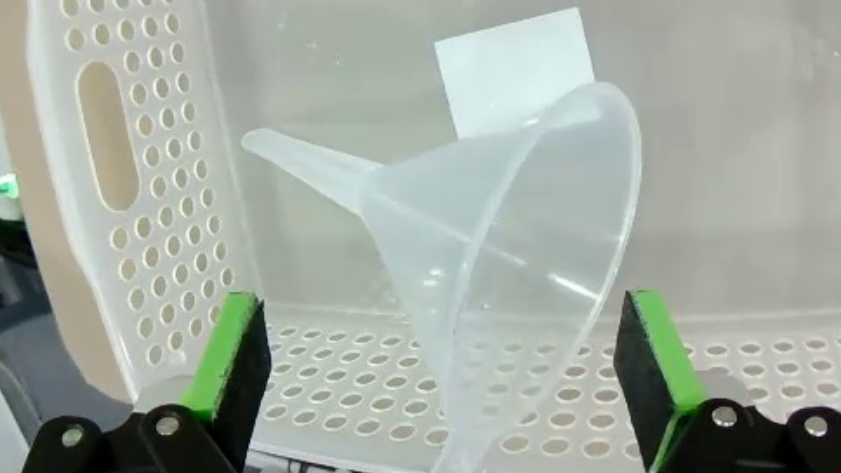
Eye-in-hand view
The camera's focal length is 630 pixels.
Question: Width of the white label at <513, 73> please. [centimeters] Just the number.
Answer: 3.2

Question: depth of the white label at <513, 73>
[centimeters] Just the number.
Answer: 20.7

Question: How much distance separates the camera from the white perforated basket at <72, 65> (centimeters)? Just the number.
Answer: 19.4

